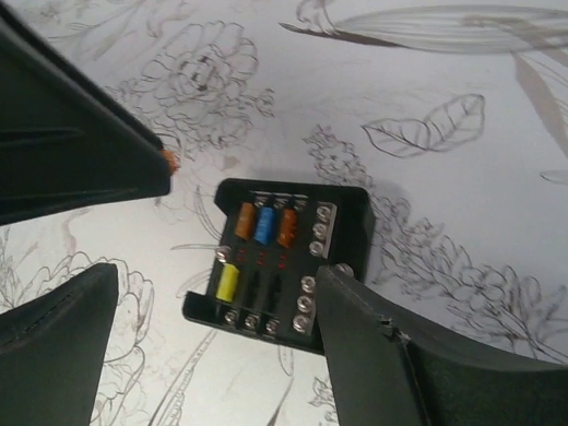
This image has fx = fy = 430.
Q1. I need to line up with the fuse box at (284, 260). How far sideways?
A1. Right by 3.9 centimetres

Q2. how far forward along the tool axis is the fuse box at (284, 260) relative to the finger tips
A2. About 5.0 centimetres

